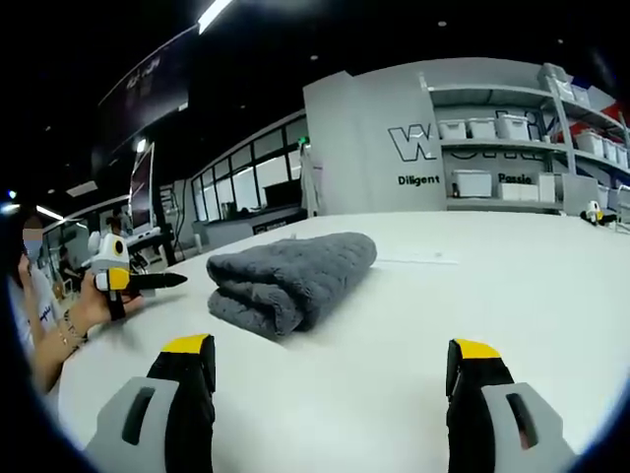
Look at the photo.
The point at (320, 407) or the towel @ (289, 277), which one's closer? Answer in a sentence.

In the depth comparison of the towel @ (289, 277) and the point at (320, 407), the closer one is the point at (320, 407).

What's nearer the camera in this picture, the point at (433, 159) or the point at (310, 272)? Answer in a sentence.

The nearer to the camera, of the point at (433, 159) and the point at (310, 272), is the point at (310, 272).

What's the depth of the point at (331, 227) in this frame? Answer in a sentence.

From the viewpoint of this photo, the point at (331, 227) is 80.1 centimeters away.

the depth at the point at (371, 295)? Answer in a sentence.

Measured from the camera, the point at (371, 295) is 25.1 centimeters away.

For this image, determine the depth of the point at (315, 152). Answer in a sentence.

The camera sees the point at (315, 152) at a depth of 267.9 centimeters.

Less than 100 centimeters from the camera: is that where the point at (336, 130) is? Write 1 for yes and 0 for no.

0

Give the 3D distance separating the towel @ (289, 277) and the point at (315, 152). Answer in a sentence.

From the towel @ (289, 277) to the point at (315, 152) it is 282.7 centimeters.

